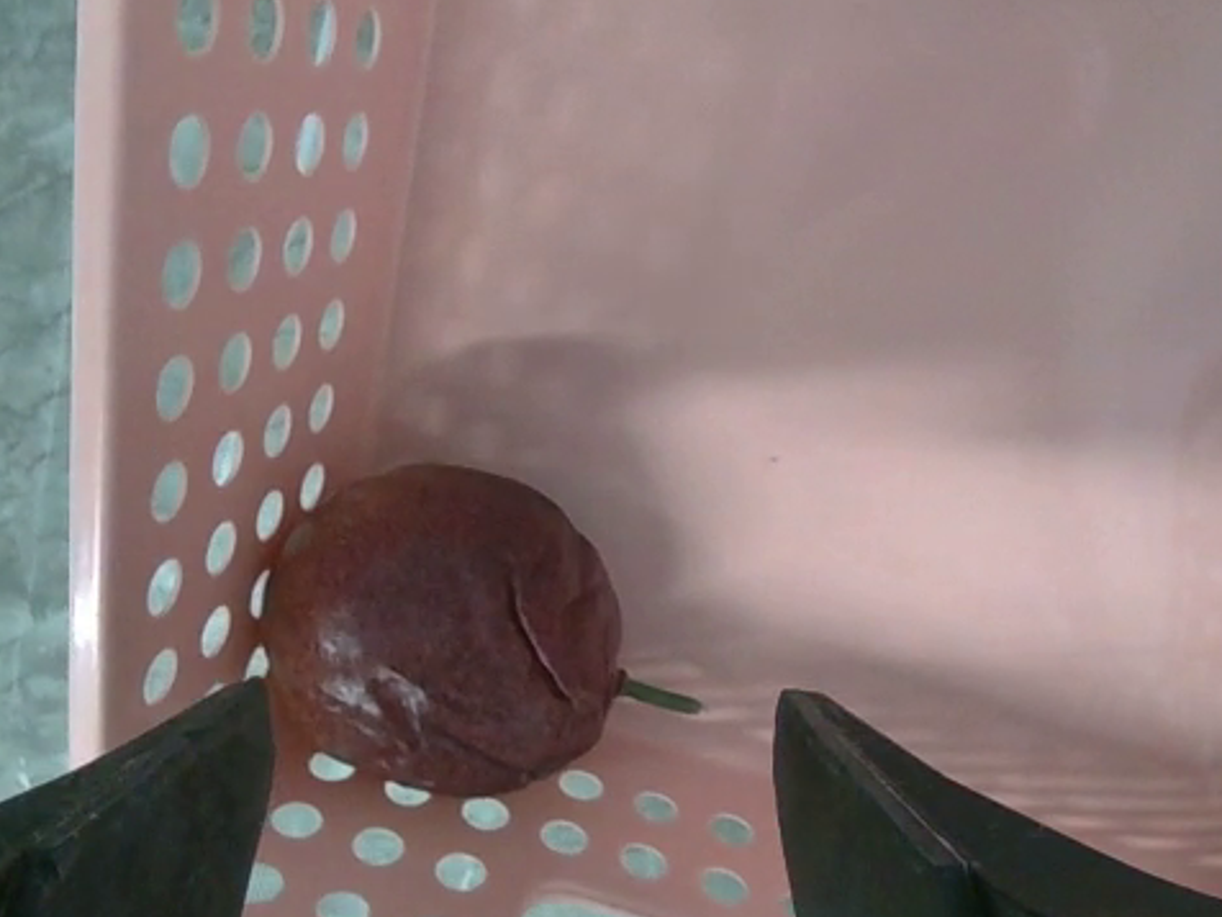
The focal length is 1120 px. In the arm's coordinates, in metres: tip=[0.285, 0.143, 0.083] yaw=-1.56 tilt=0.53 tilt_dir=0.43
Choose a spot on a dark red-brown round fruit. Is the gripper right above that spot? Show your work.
Dark red-brown round fruit: pixel (445, 612)
Going straight down, the gripper lands at: (586, 598)
Error right in the image ≈ -0.019 m
Error up in the image ≈ 0.002 m
Image right, in the arm's axes = (cos(yaw), sin(yaw)) = (cos(-1.56), sin(-1.56)) = (0.011, -1.000)
Image up, in the arm's axes = (-sin(yaw), cos(yaw)) = (1.000, 0.011)
Move = error right * image right + error up * image up = -0.019 * (0.011, -1.000) + 0.002 * (1.000, 0.011) = (0.002, 0.019) m
Target = tip + move = (0.285, 0.143) + (0.002, 0.019) = (0.287, 0.162) m
Distance to move = sqrt(0.002^2 + 0.019^2) = 0.019 m
Lined up (within 0.02 m)? 0.019 < 0.02, so yes
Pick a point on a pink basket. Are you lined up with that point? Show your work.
Pink basket: pixel (1025, 304)
Going straight down, the gripper lands at: (586, 598)
Error right in the image ≈ 0.065 m
Error up in the image ≈ 0.045 m
Image right, in the arm's axes = (cos(yaw), sin(yaw)) = (cos(-1.56), sin(-1.56)) = (0.011, -1.000)
Image up, in the arm's axes = (-sin(yaw), cos(yaw)) = (1.000, 0.011)
Move = error right * image right + error up * image up = 0.065 * (0.011, -1.000) + 0.045 * (1.000, 0.011) = (0.046, -0.065) m
Target = tip + move = (0.285, 0.143) + (0.046, -0.065) = (0.331, 0.078) m
Distance to move = sqrt(0.046^2 + (-0.065)^2) = 0.080 m
Lined up (within 0.02 m)? 0.080 >= 0.02, so no
